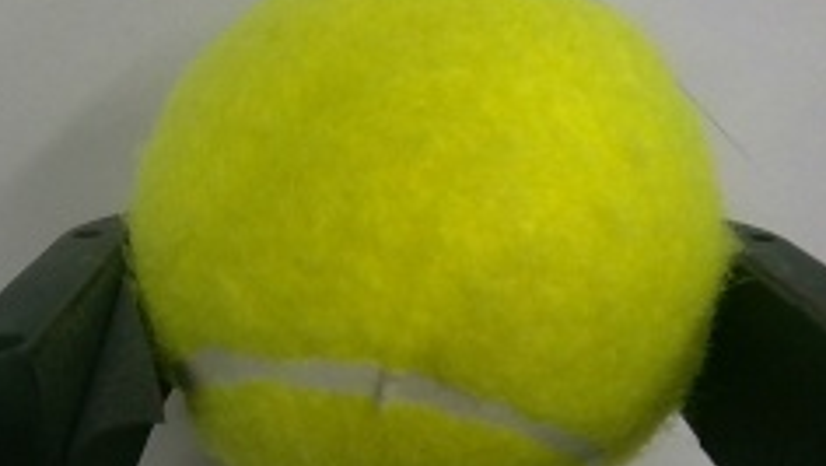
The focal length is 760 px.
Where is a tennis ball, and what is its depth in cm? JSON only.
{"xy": [432, 250], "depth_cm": 5.8}
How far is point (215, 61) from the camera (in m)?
0.070
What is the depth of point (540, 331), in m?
0.061
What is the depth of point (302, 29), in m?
0.066
